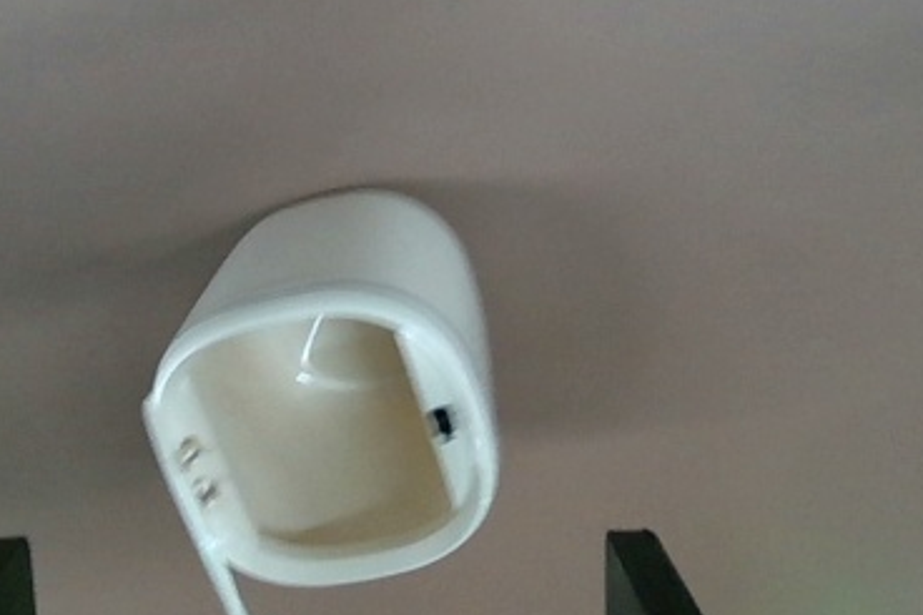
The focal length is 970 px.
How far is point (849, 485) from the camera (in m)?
0.523
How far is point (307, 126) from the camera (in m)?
0.470
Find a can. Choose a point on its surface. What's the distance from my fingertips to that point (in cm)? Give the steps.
Where the fingertips would meet: pixel (329, 522), depth ≈ 15.5 cm
Can: pixel (387, 252), depth ≈ 40.0 cm
Ahead = object depth - fingertip depth = 40.0 - 15.5 = 24.5 cm
Right of the fingertips ≈ 0.9 cm
Down from the fingertips ≈ -2.8 cm
Distance = √(ahead² + right² + down²) = √(24.5² + 0.9² + (-2.8)²) = 24.7 cm
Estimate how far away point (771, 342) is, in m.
0.494
